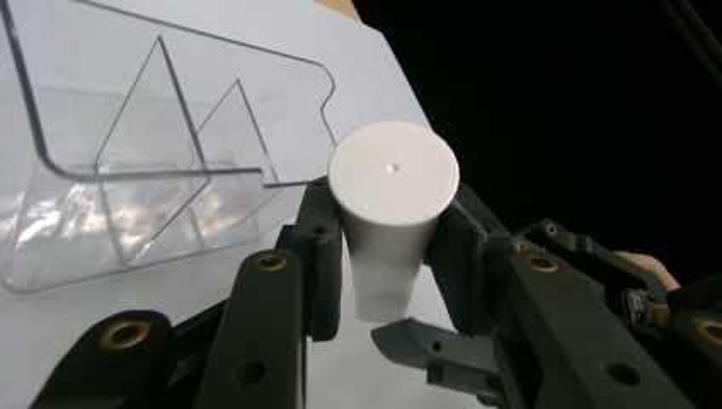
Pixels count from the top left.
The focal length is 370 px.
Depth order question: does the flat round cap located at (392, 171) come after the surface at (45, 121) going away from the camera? No.
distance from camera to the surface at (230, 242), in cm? 21.2
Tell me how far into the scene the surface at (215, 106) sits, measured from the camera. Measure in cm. 18.3
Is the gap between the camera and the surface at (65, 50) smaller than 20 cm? Yes.
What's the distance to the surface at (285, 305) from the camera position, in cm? 6.2
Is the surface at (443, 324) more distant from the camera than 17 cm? Yes.
